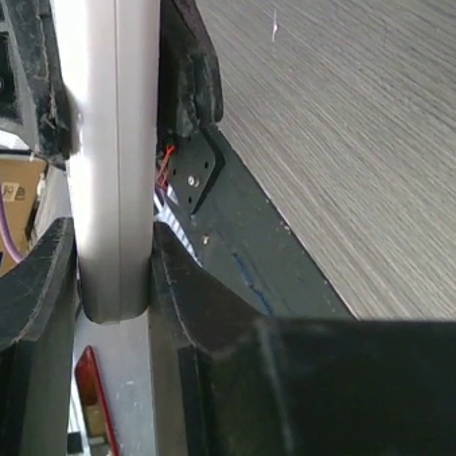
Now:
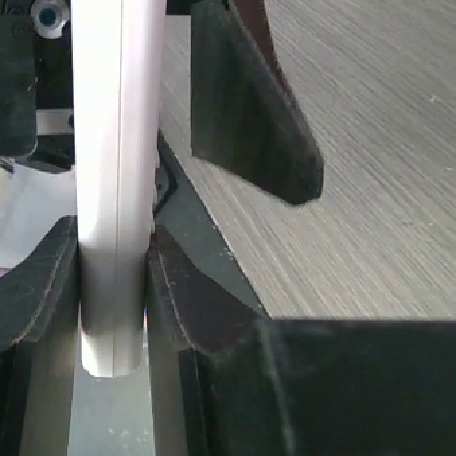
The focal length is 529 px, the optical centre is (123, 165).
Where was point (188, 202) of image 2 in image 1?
[238, 177]
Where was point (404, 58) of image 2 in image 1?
out of view
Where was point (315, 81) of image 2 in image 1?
[361, 23]
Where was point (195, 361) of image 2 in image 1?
on the gripper
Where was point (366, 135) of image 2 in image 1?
[427, 73]
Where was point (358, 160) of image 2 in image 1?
[420, 104]
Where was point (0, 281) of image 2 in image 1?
on the gripper
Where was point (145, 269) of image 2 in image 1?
on the gripper
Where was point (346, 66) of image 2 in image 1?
out of view
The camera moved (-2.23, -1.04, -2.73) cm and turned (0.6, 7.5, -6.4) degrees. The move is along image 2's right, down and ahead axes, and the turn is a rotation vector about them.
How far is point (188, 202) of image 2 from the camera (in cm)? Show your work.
Match in image 1: (238, 177)
Lens distortion: small
With the camera's turn undone = (238, 177) rotated by (-0.6, -7.5, 6.4) degrees = (165, 191)
Shift in x = 165 - 188 = -23 px
Pixels from centre = 165 - 123 = 42 px
Depth = (focal length * move right - pixels from centre * move ahead) / shift = (529 * (-2.23) - 42 * (-2.73)) / (-23) = (-1179.67 - (-114.66)) / (-23) = -1065.01 / (-23) = 46.3 cm
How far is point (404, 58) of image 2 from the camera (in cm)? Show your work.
Match in image 1: out of view, so can't triangulate
Depth ~ 30.7 cm
